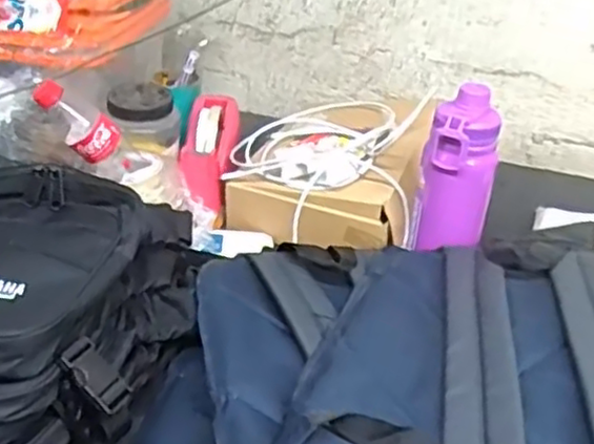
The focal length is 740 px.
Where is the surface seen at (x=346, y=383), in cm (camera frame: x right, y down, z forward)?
(3.8, 12.7, 58.5)

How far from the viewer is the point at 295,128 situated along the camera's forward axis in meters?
1.032

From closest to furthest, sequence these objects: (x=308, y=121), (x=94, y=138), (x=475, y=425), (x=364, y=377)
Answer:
(x=475, y=425), (x=364, y=377), (x=94, y=138), (x=308, y=121)

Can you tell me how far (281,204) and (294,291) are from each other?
0.718 feet

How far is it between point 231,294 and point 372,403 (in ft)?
0.679

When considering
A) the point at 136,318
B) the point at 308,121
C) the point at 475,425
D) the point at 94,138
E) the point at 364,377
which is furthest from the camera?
the point at 308,121

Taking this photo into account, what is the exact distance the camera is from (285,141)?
994 millimetres

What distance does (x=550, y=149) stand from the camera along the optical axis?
1165 millimetres

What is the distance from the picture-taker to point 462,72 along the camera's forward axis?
116.1cm

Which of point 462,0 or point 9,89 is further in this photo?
point 462,0

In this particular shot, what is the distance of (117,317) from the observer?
646mm

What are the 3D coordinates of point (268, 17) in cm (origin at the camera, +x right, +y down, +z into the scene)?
(-4.8, -34.7, 124.5)

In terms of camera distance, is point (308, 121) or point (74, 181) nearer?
point (74, 181)

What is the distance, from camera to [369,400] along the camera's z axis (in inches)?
22.28

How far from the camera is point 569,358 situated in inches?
23.49

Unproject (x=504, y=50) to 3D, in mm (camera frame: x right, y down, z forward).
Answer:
(309, -257, 1128)

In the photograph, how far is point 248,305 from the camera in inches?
27.71

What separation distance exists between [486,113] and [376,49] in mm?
461

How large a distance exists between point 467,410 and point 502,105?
2.383ft

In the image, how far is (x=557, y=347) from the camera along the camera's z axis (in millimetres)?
606

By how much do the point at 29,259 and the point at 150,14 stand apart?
1.852ft

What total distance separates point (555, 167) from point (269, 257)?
1.970 ft
